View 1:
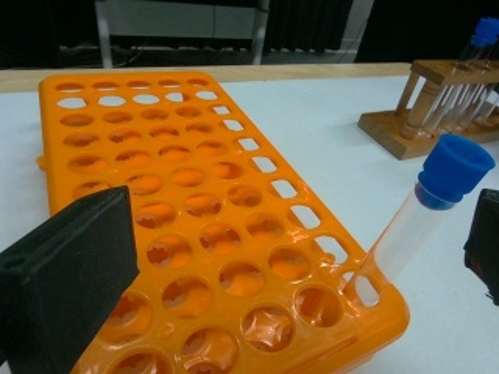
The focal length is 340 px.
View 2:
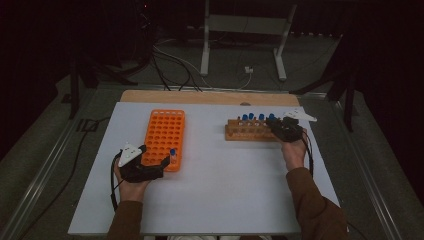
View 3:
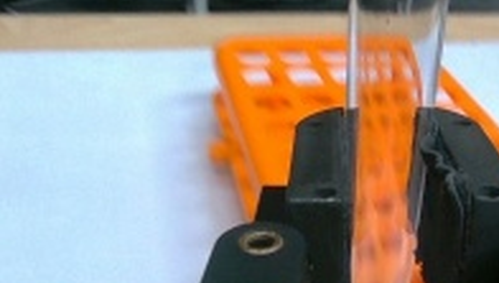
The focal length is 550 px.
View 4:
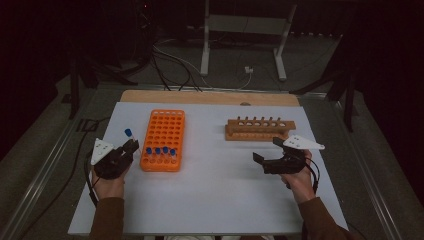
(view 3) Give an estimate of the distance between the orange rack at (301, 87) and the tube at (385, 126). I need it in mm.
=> 197
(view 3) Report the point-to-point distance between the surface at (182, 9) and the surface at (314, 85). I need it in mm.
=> 1713
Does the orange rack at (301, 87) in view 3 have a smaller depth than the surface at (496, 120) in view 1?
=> Yep
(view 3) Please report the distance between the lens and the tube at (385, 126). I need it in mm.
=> 76
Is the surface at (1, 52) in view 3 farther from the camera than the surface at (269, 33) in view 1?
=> Nope
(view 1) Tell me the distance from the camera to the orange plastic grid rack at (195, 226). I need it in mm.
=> 153
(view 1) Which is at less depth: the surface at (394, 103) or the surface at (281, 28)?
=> surface at (394, 103)
